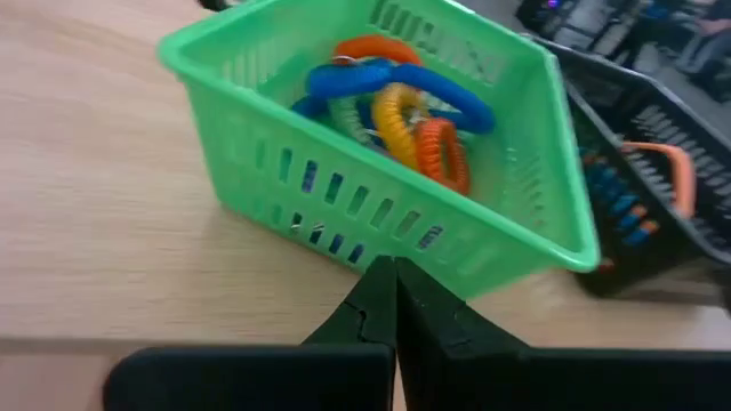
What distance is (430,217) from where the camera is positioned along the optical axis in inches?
3.78

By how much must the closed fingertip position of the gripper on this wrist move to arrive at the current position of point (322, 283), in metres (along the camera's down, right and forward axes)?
(0.007, -0.024, 0.016)

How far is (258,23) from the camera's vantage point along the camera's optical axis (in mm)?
119

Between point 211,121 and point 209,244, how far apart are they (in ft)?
0.139

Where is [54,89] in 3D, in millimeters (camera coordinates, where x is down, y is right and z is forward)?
(-44, -116, 138)

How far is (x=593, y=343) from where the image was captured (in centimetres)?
15.0

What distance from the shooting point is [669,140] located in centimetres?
22.7

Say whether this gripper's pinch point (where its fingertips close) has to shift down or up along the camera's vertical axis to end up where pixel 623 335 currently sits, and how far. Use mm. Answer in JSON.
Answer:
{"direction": "down", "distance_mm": 37}

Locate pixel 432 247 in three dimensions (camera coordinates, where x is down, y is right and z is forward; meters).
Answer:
(0.011, 0.020, 0.106)

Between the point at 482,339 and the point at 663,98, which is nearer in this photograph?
the point at 482,339

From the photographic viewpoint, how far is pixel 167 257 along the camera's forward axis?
0.112 m

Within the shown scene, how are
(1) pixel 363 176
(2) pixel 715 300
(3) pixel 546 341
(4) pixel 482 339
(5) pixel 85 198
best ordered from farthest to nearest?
(2) pixel 715 300 > (3) pixel 546 341 > (5) pixel 85 198 > (1) pixel 363 176 > (4) pixel 482 339

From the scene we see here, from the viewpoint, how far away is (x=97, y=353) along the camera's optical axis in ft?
0.303

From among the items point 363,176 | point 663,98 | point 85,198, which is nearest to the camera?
point 363,176

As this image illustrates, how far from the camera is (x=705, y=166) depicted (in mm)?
209

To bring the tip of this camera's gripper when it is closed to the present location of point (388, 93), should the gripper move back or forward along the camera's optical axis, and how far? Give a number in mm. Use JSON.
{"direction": "forward", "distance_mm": 40}

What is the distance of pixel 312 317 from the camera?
0.380ft

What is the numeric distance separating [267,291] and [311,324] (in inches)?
0.67

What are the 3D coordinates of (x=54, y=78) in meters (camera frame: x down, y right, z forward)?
(-0.050, -0.119, 0.141)

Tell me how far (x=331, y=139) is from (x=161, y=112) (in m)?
0.098

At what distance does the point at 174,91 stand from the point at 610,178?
0.192m

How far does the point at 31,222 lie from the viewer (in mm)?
105

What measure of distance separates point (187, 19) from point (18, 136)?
0.115 meters

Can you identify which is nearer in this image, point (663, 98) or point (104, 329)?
point (104, 329)

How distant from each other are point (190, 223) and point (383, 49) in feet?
0.377

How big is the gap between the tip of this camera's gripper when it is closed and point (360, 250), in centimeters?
1.8

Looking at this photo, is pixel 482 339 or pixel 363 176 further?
pixel 363 176
